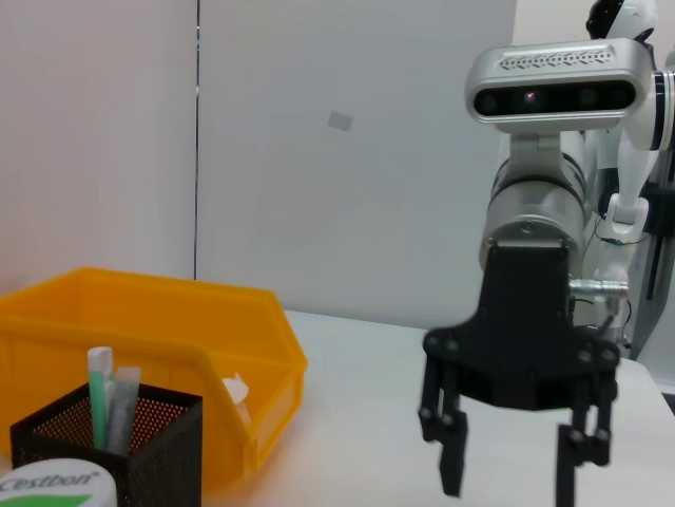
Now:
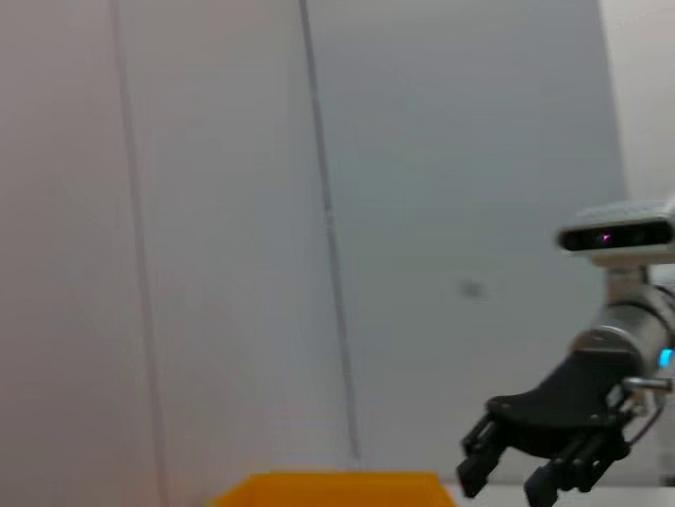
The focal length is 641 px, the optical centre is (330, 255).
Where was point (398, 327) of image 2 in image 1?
[258, 147]
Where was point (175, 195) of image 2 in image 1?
out of view
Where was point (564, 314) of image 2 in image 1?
[425, 162]
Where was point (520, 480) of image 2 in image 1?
[347, 311]
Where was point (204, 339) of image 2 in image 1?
[29, 108]
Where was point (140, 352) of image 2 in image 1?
out of view
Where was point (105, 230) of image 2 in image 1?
out of view
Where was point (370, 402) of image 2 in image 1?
[216, 219]
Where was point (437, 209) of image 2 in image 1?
[323, 24]
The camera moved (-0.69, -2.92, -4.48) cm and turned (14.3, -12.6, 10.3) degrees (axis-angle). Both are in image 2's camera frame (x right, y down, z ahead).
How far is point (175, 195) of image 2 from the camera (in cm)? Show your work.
Match in image 1: out of view, so can't triangulate
Estimated depth ≈ 64.7 cm
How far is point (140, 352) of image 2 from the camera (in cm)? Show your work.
Match in image 1: out of view, so can't triangulate
Estimated depth ≈ 57.7 cm
